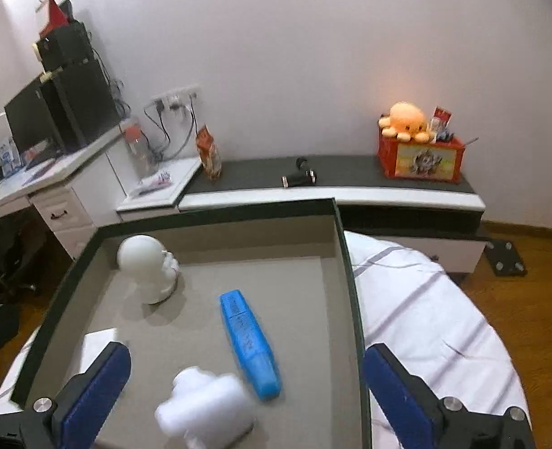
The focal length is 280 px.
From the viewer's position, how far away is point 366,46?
0.896 meters

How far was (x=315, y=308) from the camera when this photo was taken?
23.5cm

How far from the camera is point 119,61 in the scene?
989 mm

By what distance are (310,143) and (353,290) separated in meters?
1.086

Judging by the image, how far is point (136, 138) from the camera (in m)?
1.115

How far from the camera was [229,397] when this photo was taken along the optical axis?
0.137 m

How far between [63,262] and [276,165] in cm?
160.6

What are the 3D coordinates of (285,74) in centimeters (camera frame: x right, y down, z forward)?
(5.2, -61.1, 101.9)

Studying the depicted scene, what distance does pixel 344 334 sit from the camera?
0.669 feet

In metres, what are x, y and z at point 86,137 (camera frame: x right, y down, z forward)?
(-0.759, -0.395, 0.923)

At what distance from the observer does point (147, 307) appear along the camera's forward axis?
255 mm

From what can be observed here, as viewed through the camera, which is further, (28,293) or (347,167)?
(28,293)

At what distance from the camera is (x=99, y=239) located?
0.292 meters

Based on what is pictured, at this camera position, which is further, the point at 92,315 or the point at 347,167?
the point at 347,167

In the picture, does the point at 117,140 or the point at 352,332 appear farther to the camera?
the point at 117,140

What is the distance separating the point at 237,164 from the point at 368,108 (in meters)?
0.629

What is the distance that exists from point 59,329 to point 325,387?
0.255 meters

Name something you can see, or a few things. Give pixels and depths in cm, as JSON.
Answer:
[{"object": "blue marker", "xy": [250, 345], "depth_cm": 19.4}, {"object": "round bench", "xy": [431, 310], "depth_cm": 21.3}, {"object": "white round-headed figurine", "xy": [148, 268], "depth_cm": 23.9}]
